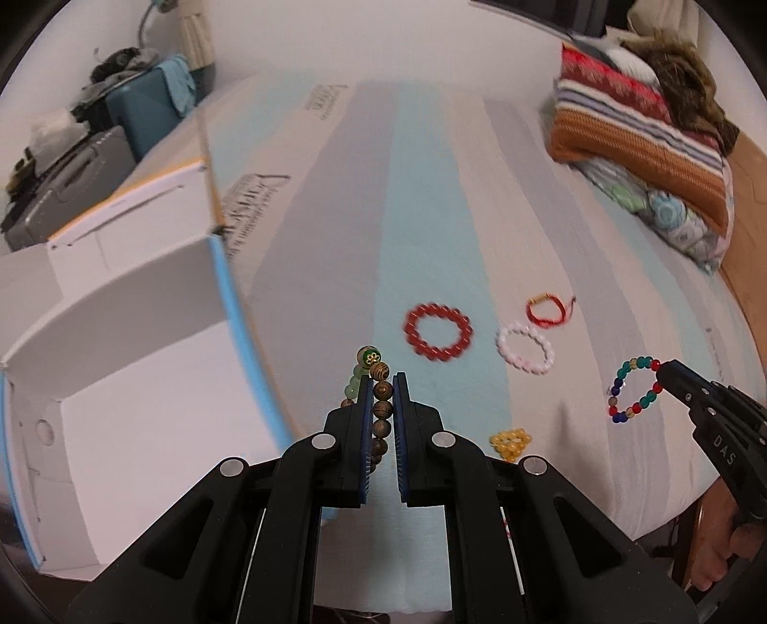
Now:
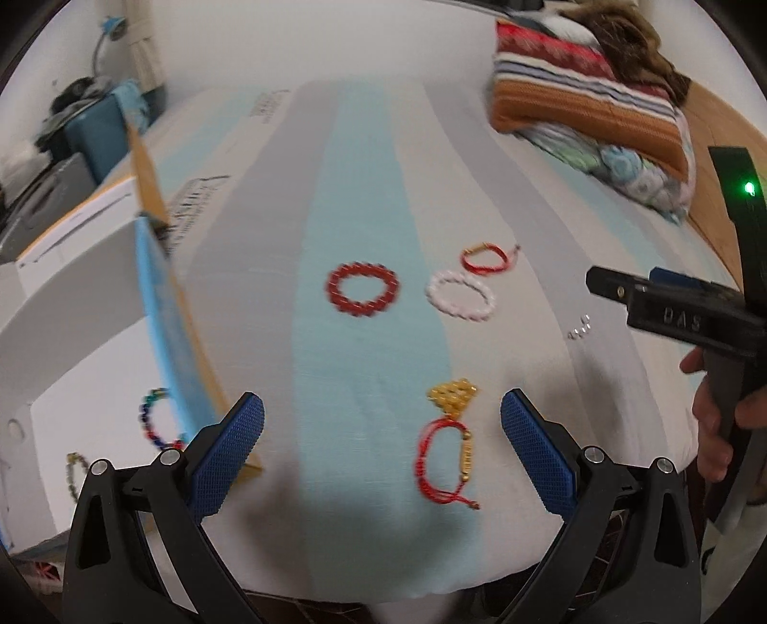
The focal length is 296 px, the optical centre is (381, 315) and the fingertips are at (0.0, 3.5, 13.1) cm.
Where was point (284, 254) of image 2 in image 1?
[357, 281]
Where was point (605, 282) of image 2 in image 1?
[676, 383]
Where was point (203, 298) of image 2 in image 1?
[271, 321]
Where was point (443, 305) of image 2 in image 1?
[510, 357]
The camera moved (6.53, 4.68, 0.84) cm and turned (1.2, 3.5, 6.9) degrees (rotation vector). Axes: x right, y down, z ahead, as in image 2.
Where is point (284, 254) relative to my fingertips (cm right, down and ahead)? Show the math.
In image 1: (357, 281)
Lens distortion: too large to triangulate
Depth ≈ 33.8 cm
Right of the camera ≈ -11.7 cm
Down from the camera ≈ -7.4 cm
From the fingertips = (right, down, depth) - fingertips = (-11.7, -7.4, 33.8) - (0.0, 3.5, 13.1) = (-11.7, -10.9, 20.7) cm
Between the fingers? no
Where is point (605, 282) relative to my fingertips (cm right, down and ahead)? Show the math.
In image 1: (676, 383)
Lens distortion: too large to triangulate
Depth ≈ 14.0 cm
Right of the camera ≈ 13.6 cm
Down from the camera ≈ -2.0 cm
From the fingertips = (right, down, depth) - fingertips = (13.6, -2.0, 14.0) - (0.0, 3.5, 13.1) = (13.6, -5.5, 0.9) cm
Between the fingers? no
